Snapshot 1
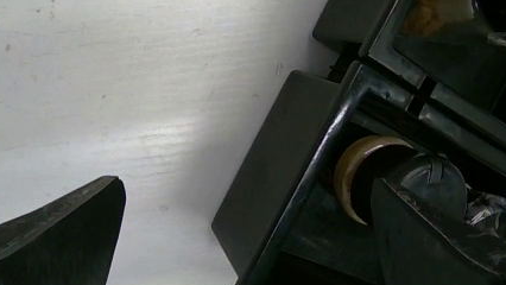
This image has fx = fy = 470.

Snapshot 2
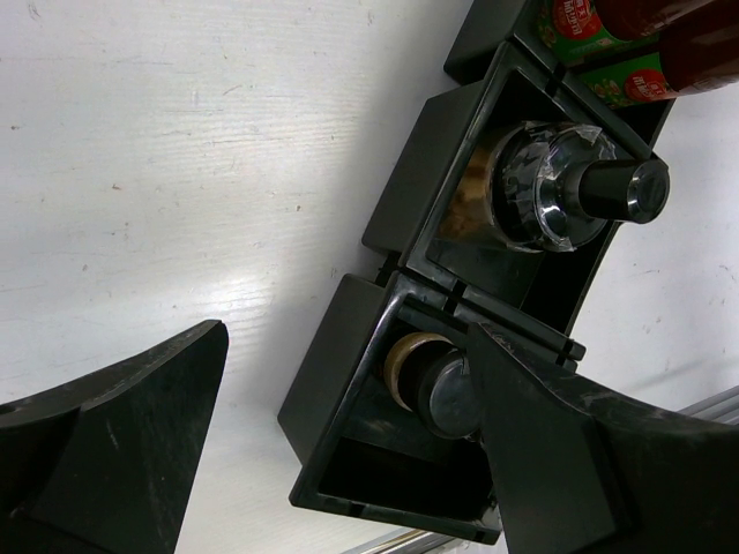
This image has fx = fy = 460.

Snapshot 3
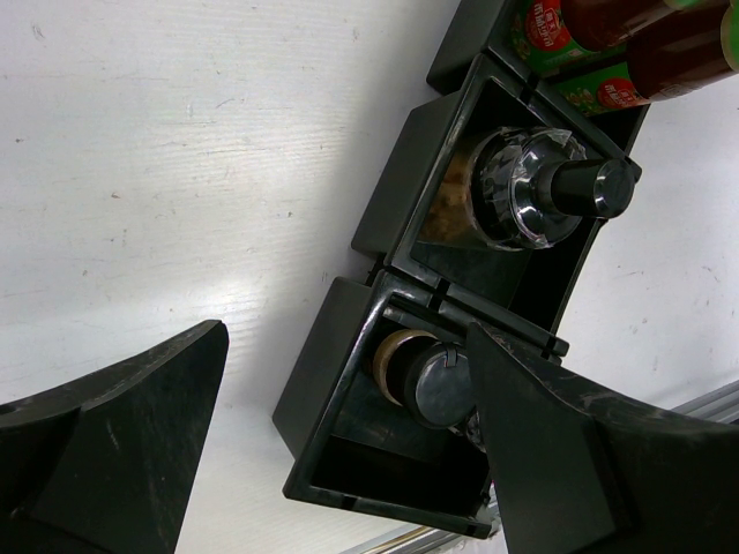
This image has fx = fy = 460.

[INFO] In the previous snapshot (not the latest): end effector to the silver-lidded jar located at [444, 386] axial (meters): 0.007
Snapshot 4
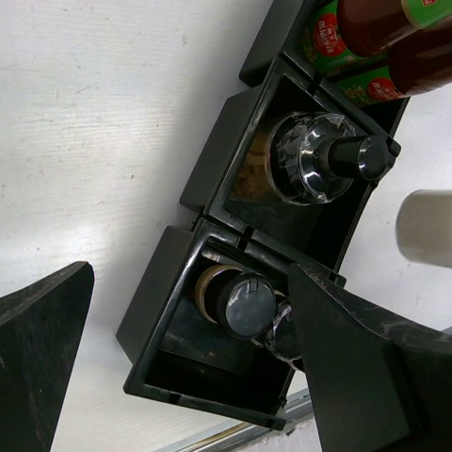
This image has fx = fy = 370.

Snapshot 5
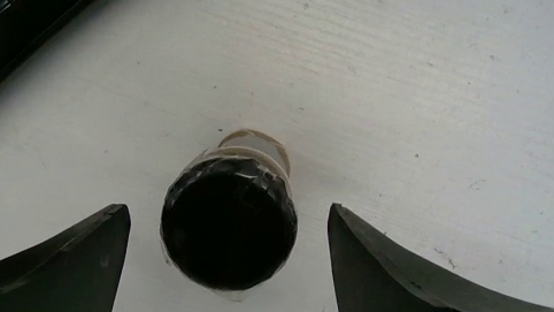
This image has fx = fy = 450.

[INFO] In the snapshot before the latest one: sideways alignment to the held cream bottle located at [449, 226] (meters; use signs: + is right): 0.190
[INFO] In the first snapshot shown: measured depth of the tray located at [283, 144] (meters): 0.223
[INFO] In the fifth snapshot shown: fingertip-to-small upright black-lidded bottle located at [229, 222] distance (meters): 0.019
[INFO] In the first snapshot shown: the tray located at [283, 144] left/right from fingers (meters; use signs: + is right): 0.015
